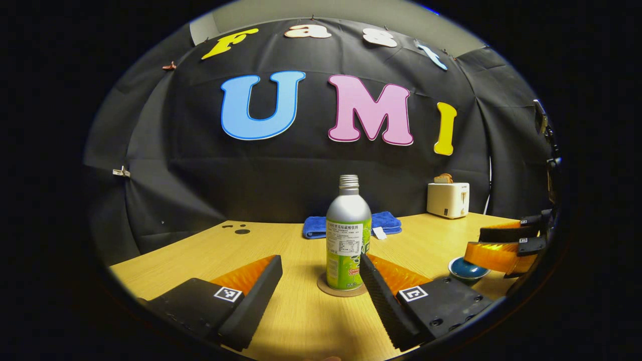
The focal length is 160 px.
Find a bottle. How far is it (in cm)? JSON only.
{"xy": [348, 216], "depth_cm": 19.8}
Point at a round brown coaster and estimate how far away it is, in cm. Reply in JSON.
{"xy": [322, 284], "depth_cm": 22.8}
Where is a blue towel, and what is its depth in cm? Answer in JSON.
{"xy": [384, 221], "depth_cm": 52.1}
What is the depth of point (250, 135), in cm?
49.6
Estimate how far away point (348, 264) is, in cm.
19.9
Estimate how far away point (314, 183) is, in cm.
56.8
